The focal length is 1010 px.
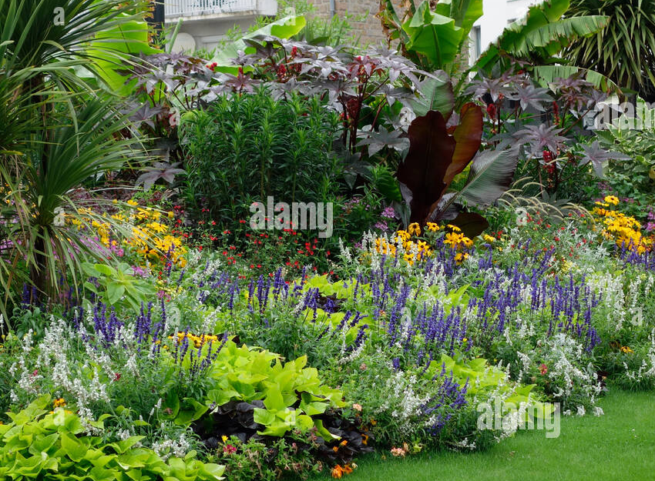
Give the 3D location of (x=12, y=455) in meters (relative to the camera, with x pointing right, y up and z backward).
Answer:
(-1.57, -1.08, -4.99)

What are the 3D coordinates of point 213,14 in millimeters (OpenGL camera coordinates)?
(-3380, 6688, -29813)

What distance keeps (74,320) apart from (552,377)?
3.34 metres

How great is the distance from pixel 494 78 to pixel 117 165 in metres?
7.54

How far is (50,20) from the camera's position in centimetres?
644

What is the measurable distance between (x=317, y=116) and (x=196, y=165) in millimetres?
1227

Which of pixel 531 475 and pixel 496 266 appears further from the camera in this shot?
pixel 496 266

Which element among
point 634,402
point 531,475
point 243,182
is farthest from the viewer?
point 243,182

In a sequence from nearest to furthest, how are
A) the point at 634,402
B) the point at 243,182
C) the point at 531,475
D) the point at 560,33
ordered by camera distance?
the point at 531,475 → the point at 634,402 → the point at 243,182 → the point at 560,33

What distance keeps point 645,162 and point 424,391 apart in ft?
23.5

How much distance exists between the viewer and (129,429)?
17.2 feet

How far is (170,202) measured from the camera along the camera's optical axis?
9.80 metres

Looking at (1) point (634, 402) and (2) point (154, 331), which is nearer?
(2) point (154, 331)

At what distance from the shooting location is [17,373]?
18.7ft

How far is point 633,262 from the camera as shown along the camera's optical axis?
32.6 ft

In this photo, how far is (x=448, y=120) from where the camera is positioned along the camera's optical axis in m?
10.9

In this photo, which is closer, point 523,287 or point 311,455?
point 311,455

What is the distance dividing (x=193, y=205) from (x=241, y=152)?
31.8 inches

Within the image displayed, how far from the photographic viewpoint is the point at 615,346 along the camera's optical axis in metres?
8.18

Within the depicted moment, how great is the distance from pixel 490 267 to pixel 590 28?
6.21m

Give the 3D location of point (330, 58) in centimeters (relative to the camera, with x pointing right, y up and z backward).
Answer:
(3, 190, -1062)

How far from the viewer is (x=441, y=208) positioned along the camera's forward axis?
1018 centimetres

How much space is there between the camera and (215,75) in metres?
10.6
